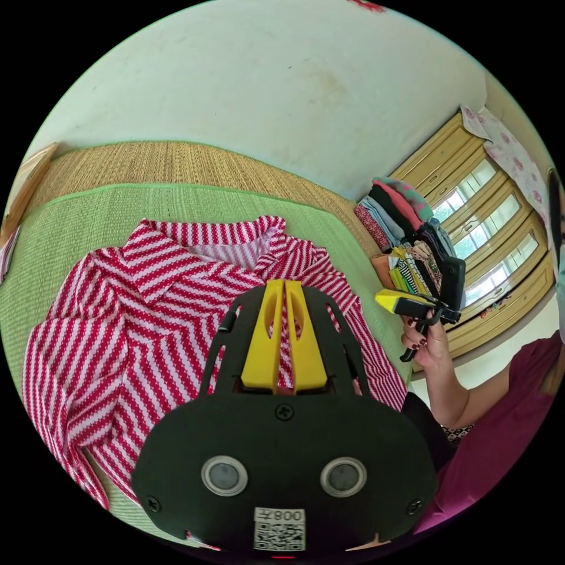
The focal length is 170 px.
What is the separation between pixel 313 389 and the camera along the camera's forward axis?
2.44 inches

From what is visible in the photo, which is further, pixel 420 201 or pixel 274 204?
pixel 420 201

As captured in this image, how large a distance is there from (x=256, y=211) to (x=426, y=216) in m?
1.25

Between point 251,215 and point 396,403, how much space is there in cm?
72.1

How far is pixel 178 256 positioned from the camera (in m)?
0.23

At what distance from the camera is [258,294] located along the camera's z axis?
0.11 m

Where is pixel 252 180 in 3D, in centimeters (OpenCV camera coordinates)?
(-12.1, -39.5, 52.5)

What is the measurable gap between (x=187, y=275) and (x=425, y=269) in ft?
2.94

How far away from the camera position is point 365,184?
134.9cm

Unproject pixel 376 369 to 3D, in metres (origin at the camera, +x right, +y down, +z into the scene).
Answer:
(0.263, 0.232, 0.399)

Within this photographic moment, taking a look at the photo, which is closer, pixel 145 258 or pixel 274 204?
pixel 145 258

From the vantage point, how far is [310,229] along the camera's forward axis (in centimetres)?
57.3

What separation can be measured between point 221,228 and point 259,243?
3.89 inches

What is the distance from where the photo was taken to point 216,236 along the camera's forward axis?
1.021 feet

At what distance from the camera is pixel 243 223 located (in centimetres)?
35.5

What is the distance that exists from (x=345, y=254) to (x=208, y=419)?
26.87 inches

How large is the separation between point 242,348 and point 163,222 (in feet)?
0.99

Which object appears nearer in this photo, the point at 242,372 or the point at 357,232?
the point at 242,372

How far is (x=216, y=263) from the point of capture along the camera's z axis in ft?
0.90

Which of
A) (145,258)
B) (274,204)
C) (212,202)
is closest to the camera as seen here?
(145,258)

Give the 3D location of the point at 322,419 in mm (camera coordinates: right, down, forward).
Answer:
(12, 44, 44)

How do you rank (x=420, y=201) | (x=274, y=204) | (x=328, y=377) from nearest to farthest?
(x=328, y=377) < (x=274, y=204) < (x=420, y=201)

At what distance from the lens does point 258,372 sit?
0.07 meters
